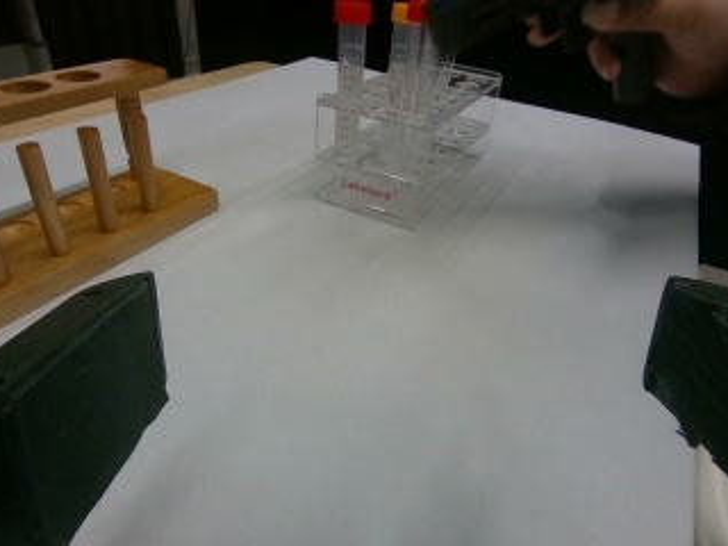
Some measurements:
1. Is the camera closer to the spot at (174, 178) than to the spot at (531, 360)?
No.
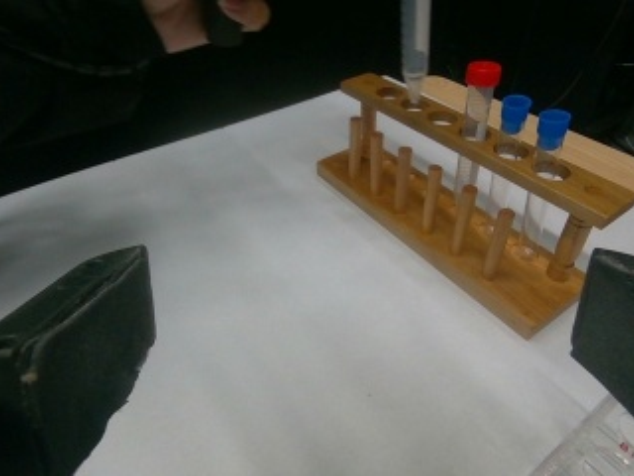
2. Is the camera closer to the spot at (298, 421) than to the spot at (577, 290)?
Yes.
